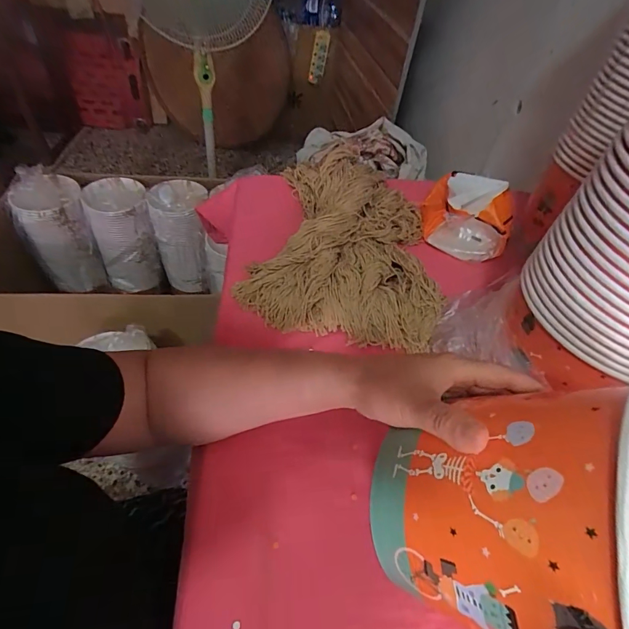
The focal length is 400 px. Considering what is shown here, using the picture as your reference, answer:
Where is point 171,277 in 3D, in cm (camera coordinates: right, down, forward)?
(-45.3, -11.8, 125.2)

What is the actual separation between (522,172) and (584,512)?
1056 millimetres

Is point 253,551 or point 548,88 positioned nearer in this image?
point 253,551

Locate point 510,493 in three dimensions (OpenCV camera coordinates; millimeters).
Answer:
(93, 85, 188)

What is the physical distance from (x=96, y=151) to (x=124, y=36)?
1.835 ft

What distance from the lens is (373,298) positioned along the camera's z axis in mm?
455

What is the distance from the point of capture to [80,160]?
7.219ft

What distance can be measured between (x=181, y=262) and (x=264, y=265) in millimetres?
806

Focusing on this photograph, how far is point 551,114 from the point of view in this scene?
2.988 ft

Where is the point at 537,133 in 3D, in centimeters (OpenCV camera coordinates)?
(53.5, -43.4, 95.0)

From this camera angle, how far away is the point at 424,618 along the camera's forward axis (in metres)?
0.30

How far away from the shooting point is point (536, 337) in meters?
0.35

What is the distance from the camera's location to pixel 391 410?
255 mm

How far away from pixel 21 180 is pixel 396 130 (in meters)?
1.01

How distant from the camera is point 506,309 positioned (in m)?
0.39

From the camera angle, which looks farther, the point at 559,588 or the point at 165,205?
the point at 165,205

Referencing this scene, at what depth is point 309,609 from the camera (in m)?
0.30

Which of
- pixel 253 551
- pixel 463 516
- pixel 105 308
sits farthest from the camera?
pixel 105 308

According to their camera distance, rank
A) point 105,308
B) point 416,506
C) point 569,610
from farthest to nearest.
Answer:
point 105,308, point 416,506, point 569,610

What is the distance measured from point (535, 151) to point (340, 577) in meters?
1.04

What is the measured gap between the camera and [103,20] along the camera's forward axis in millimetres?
1805

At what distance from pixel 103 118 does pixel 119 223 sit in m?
1.48

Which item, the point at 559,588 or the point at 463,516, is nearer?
the point at 559,588
